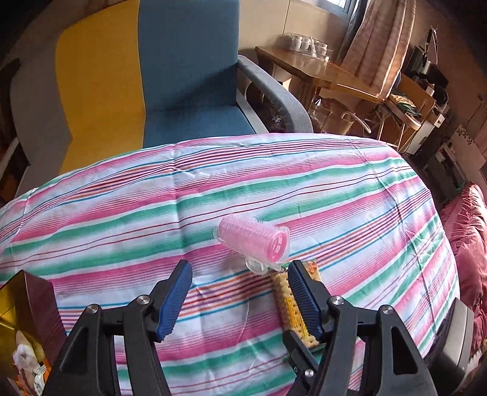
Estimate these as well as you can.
What width must the gripper clear to close on the pink hair roller at pixel (x=253, y=238) in cm? Format: JSON
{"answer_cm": 6.7}
How far back from the lens is the pink hair roller at pixel (x=253, y=238) in cm? Format: JSON
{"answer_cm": 14.5}
